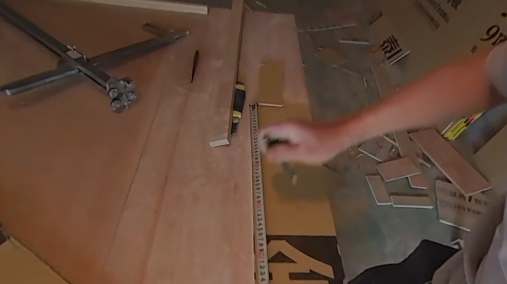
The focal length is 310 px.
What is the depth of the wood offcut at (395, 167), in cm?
170.1
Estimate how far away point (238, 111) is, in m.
0.78
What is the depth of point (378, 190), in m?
1.61
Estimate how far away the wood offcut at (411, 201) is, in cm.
159.4
